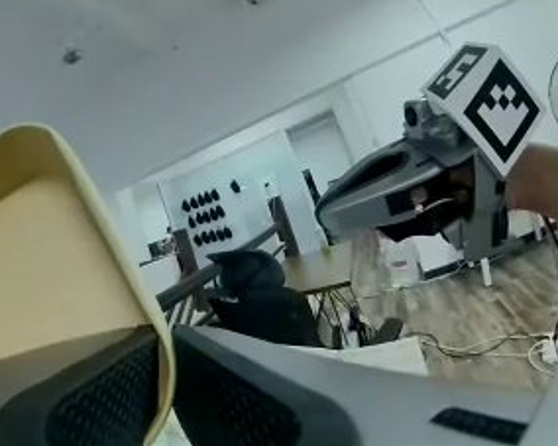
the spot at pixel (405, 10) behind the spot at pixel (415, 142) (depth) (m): 2.47
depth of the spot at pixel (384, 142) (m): 3.17
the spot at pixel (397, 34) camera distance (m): 2.81
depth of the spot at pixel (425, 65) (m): 2.87
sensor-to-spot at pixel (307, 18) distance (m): 2.93
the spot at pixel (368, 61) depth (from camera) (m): 2.94
